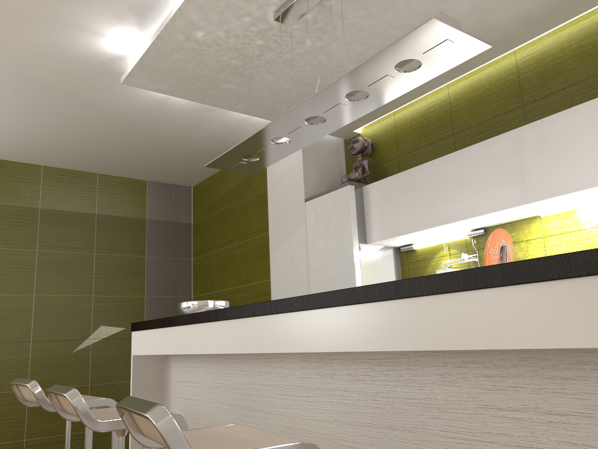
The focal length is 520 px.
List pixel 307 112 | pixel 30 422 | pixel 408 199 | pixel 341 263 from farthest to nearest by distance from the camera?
1. pixel 30 422
2. pixel 341 263
3. pixel 408 199
4. pixel 307 112

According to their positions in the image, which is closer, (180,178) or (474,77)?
(474,77)

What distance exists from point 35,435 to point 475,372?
174 inches

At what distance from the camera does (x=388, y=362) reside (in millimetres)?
1750

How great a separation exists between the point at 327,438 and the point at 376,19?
2137mm

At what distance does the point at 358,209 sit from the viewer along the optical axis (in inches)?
148

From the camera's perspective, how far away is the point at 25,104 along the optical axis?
3.79 meters

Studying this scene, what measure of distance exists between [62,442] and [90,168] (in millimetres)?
2573

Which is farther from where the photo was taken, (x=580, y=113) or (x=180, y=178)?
(x=180, y=178)

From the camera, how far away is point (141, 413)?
45.9 inches

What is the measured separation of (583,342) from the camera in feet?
3.45

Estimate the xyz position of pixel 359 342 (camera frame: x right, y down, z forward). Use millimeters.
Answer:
(184, 358, 1577)

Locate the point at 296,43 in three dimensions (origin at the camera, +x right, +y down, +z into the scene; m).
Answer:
(-0.01, -1.05, 3.02)

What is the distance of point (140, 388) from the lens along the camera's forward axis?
10.4 ft

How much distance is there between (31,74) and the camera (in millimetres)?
3384

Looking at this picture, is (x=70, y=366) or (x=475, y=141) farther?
(x=70, y=366)

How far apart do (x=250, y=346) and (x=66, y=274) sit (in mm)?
3533

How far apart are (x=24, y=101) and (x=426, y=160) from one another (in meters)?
2.95

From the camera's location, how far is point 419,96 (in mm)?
3769

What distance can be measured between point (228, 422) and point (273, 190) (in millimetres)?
2366

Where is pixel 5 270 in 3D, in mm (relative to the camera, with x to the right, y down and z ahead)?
(-2646, 413, 4670)

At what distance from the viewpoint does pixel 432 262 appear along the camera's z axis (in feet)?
12.0

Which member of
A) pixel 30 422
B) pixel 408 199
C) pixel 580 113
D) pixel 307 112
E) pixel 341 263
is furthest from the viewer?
pixel 30 422
